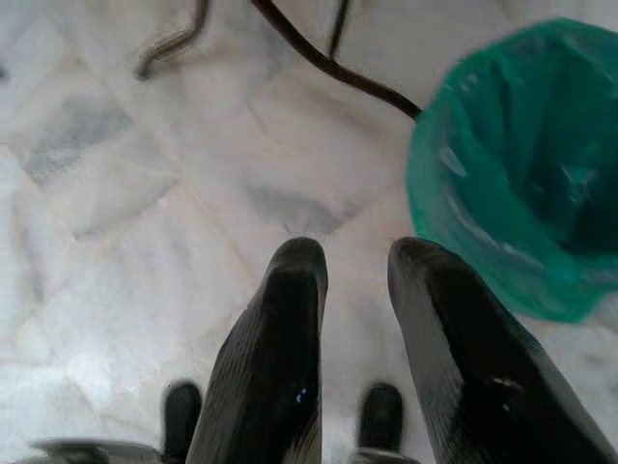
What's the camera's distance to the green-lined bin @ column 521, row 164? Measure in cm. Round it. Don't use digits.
Forty-eight centimetres
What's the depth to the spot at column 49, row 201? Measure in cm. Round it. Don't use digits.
Eighty centimetres
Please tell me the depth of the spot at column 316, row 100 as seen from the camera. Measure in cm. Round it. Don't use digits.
Seventy-five centimetres
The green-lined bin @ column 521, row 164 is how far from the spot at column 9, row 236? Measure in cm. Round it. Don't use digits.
Ninety-four centimetres
